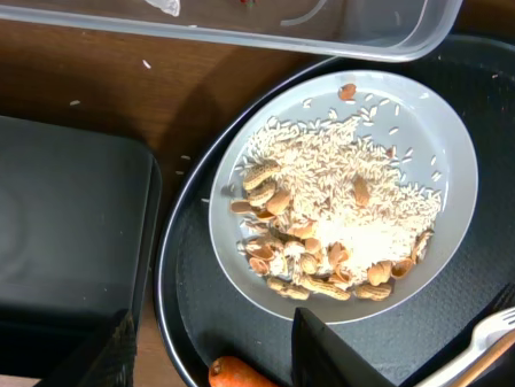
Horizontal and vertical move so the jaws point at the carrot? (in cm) right 1.9; down 19.4
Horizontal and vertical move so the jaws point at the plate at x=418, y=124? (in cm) right 13.7; up 0.5
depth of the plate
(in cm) 25.2
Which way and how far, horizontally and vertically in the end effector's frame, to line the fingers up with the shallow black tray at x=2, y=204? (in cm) left 15.3; down 5.1
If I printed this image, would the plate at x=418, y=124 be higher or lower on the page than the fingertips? higher
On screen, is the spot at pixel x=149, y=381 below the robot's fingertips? yes
